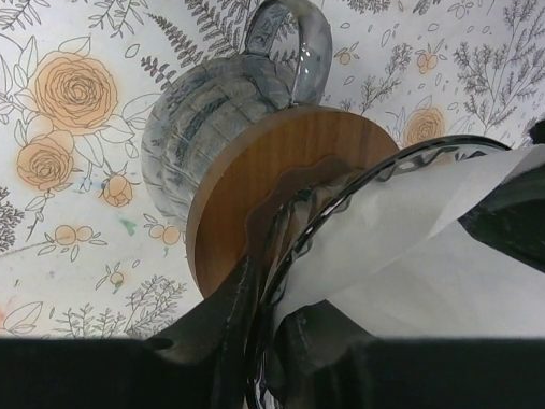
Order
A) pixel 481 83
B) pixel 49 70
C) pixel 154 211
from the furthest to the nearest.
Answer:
1. pixel 481 83
2. pixel 154 211
3. pixel 49 70

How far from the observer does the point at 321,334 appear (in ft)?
0.257

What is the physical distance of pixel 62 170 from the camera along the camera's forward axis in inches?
8.85

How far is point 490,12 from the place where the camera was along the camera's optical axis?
30.0 centimetres

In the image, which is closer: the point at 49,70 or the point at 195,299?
the point at 49,70

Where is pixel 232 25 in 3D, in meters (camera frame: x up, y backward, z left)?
(0.098, -0.232, 0.022)

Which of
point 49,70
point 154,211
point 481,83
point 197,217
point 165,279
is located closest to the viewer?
point 197,217

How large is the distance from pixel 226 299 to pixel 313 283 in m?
0.023

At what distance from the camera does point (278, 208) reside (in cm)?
15.2

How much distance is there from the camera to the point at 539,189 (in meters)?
0.098

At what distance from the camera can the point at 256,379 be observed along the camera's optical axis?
10.7cm

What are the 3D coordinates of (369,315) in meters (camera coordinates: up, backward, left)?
(-0.040, -0.151, -0.035)

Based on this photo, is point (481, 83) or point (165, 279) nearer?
point (165, 279)

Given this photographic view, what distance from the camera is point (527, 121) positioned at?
35.8 cm

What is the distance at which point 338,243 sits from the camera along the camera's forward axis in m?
0.111

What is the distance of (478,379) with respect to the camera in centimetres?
3.1

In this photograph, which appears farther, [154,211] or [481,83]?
[481,83]

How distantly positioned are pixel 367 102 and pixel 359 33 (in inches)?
1.76

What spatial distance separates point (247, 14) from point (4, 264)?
19.4 centimetres

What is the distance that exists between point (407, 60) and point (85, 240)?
237 mm

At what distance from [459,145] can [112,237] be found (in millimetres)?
201

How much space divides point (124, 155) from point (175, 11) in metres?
0.081

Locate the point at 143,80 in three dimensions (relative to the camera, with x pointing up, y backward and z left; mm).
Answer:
(66, -225, 69)
